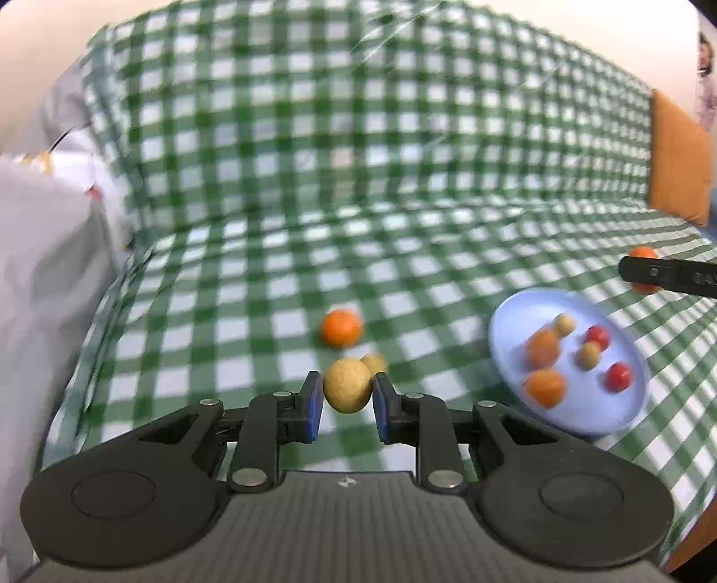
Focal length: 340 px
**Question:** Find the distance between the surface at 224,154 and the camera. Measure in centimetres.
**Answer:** 45.5 centimetres

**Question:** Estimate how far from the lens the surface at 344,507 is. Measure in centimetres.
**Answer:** 5.2 centimetres

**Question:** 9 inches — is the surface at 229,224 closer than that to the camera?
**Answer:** no

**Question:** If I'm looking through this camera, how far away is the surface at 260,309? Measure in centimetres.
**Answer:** 35.9 centimetres

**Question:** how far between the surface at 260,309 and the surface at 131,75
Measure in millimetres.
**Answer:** 436 millimetres

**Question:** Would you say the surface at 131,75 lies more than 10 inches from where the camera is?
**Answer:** yes

